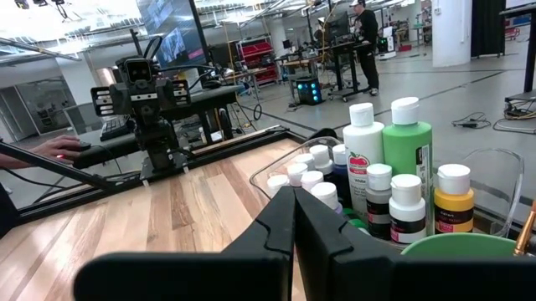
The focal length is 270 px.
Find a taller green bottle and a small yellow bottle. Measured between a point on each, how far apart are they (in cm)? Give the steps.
Taller green bottle: pixel (406, 135), depth ≈ 28.6 cm
Small yellow bottle: pixel (455, 193), depth ≈ 27.6 cm
Gap across the image ≈ 7.5 cm
Depth gap = 28.6 − 27.6 = 1.0 cm
Distance = √(gap across the image² + depth gap²) = √(7.5² + 1.0²) = 7.6 cm
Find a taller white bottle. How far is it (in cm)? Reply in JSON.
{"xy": [362, 133], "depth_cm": 32.7}
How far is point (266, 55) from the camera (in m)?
5.36
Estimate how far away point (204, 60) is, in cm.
101.8
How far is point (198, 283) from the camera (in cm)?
3.6
